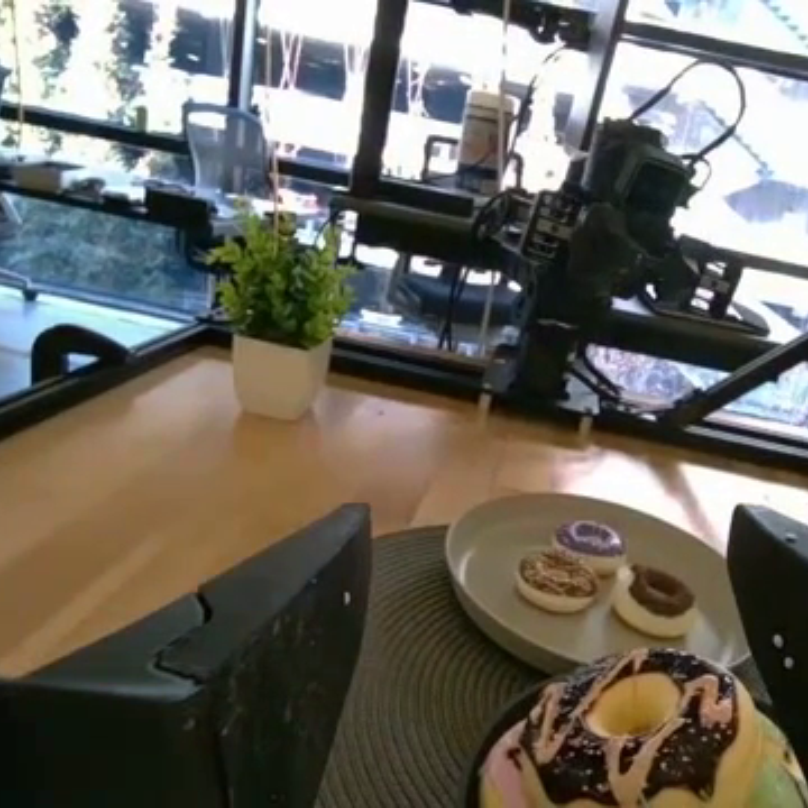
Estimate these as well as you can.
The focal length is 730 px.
> So how far away from us is the purple donut in this picture, in cm? Digits only.
49.6
> How far do the fingertips need to slide left or right to match up with the purple donut, in cm? Digits only. Positive means right.
5.4
> please estimate depth for the grey plate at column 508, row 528
(Unit: cm) Digits only.
50.8
